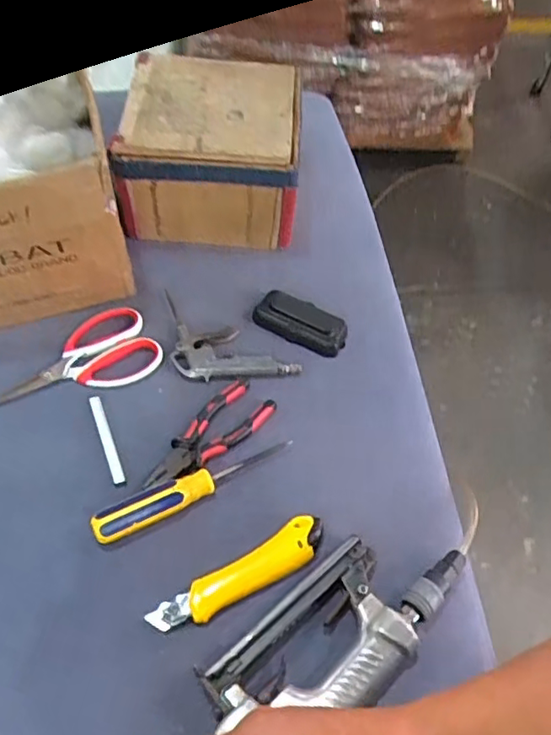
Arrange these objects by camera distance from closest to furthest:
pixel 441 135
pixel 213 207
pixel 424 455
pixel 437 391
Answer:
pixel 424 455 → pixel 213 207 → pixel 437 391 → pixel 441 135

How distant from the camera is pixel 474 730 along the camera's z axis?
27.9 centimetres

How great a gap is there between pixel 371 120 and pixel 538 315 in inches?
34.15

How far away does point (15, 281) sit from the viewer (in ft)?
2.006

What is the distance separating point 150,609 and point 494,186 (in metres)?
1.949

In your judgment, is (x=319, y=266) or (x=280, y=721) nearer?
(x=280, y=721)

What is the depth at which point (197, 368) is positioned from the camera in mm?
636

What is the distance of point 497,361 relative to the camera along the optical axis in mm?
1639

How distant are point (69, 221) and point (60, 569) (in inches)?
12.84

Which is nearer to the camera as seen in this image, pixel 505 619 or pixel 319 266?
pixel 319 266

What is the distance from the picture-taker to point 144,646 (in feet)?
1.580

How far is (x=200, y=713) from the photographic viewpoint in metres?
0.457

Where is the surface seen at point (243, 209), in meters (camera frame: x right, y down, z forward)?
(-0.039, -0.194, 0.718)

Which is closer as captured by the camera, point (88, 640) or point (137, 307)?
point (88, 640)

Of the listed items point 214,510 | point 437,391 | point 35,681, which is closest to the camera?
point 35,681

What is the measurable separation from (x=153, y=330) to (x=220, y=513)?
0.756 ft

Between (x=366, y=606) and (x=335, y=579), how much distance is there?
0.113ft

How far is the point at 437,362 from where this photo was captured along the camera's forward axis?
5.389 ft

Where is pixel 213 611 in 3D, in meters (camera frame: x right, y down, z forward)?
(-0.053, 0.208, 0.498)

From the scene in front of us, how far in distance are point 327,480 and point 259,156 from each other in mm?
374

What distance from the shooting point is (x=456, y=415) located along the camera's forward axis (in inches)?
63.84

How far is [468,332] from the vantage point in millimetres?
1644

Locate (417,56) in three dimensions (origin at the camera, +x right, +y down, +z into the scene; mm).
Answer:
(419, -918, 1723)
